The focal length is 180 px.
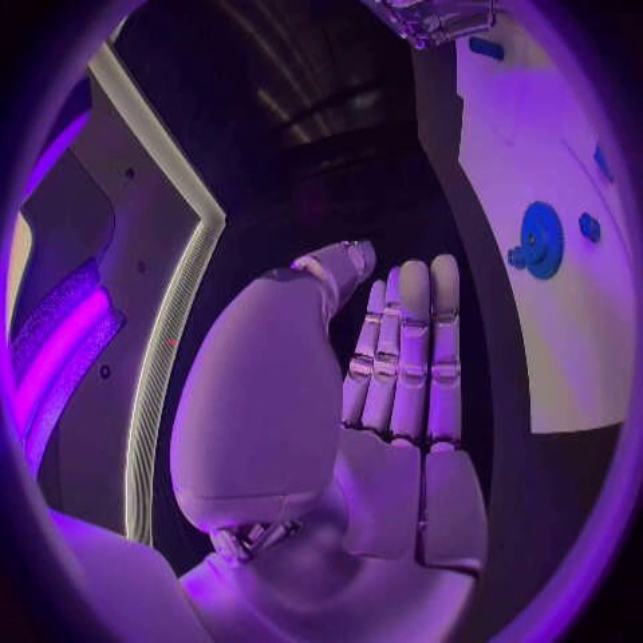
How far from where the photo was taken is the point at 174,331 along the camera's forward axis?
1.01 meters

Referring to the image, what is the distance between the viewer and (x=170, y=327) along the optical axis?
3.247 ft

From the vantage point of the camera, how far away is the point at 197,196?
43.26 inches
